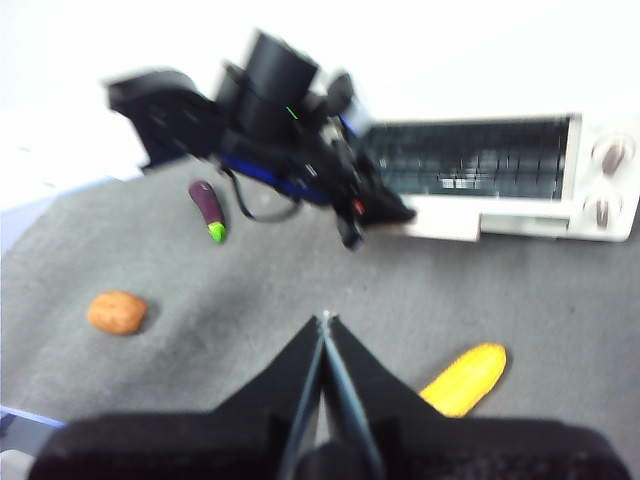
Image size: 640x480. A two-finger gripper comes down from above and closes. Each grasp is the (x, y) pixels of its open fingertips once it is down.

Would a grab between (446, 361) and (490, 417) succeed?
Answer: Yes

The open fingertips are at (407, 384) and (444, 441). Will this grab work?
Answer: No

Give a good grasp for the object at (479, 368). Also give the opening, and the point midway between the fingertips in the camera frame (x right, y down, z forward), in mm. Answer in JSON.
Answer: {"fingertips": [[450, 362], [496, 404]], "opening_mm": 62, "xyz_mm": [151, 151, 474]}

